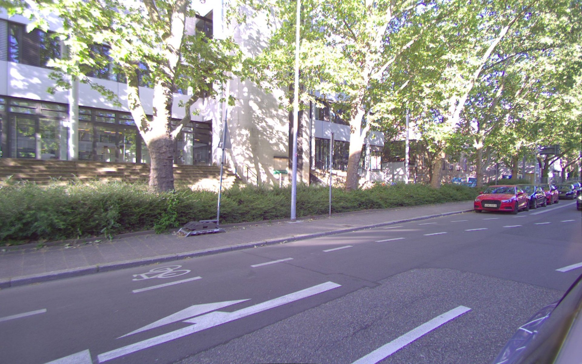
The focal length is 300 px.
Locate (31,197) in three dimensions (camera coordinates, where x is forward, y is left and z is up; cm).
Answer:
(641, 545, -39)

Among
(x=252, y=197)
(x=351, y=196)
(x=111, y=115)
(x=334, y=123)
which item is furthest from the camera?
(x=334, y=123)

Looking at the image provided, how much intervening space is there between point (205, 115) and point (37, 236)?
16374mm

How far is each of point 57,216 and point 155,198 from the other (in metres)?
2.06

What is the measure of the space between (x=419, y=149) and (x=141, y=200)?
137 ft

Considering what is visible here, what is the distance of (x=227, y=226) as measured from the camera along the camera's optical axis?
29.6 feet

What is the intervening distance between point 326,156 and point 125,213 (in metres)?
26.7

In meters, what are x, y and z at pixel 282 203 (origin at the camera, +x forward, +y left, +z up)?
(11.11, 0.15, -0.90)

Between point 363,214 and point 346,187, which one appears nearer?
point 363,214

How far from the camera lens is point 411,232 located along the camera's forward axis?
8.98 m

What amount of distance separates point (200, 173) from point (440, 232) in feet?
40.5

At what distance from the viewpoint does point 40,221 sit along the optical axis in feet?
20.2

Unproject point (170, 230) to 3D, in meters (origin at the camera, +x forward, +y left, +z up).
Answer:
(7.92, 3.08, -1.33)

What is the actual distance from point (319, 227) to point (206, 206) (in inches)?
140

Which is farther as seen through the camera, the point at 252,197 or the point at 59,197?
the point at 252,197

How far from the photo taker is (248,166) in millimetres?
19131

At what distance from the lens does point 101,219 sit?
6.99m

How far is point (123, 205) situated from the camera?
24.0 feet

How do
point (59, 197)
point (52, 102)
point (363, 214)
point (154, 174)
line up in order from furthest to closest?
point (52, 102), point (363, 214), point (154, 174), point (59, 197)

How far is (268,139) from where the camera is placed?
20.0m

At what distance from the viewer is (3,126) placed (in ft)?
50.7

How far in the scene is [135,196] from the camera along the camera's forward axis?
313 inches

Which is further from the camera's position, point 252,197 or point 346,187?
point 346,187
